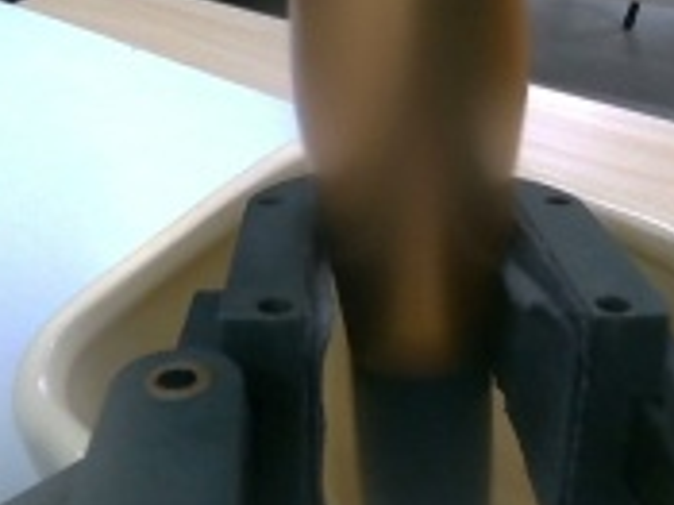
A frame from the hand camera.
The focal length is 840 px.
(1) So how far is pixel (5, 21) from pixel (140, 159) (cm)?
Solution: Roughly 20.6 cm
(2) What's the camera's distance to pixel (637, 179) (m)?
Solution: Roughly 0.342 m
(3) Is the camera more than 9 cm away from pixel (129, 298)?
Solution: Yes
